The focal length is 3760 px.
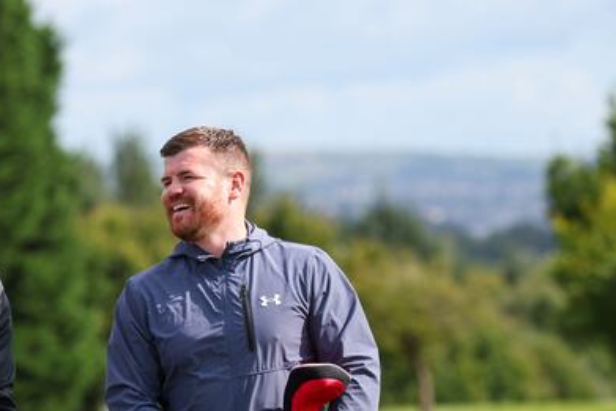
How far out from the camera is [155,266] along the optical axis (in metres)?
12.9

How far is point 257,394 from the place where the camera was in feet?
40.0

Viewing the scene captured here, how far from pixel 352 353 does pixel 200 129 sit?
36.9 inches

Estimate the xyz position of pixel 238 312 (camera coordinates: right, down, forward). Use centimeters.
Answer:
(-23, 35, 1233)

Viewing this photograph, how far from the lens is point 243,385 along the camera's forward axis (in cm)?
1219

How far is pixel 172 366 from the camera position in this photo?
12.3 meters

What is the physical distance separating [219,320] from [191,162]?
53 cm

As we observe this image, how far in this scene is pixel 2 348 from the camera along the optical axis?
42.4ft

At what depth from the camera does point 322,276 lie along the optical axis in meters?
12.6

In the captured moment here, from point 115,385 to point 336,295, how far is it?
0.82m

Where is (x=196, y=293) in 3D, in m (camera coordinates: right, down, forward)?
(-0.37, 0.29, 12.42)

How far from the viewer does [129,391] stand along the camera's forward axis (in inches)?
482

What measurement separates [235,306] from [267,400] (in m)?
0.35

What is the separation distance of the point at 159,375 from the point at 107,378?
18cm

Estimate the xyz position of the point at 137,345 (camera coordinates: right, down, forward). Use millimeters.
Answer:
(-560, 462, 12363)

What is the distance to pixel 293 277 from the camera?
12.5 m

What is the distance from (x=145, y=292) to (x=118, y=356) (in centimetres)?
23

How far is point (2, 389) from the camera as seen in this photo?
12901mm
